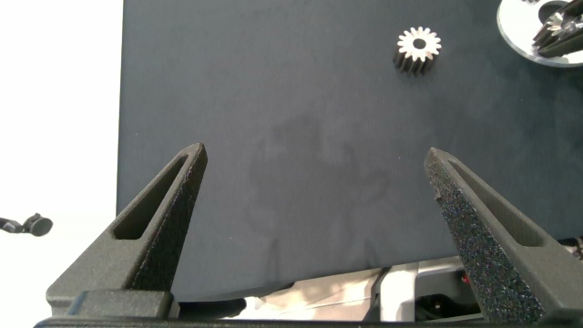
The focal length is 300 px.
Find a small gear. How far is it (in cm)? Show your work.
Pixel: (417, 49)
Endpoints: (412, 72), (423, 29)
Apparent size = sqrt((423 - 412)^2 + (72 - 29)^2) = 44 px
Real size: about 5.2 cm
Distance from the camera = focal length * real size / apparent size = 300 * 5.2 / 44 = 35.5 cm
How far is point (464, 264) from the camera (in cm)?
9.6
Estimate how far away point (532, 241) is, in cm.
8.1
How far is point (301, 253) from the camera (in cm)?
32.6
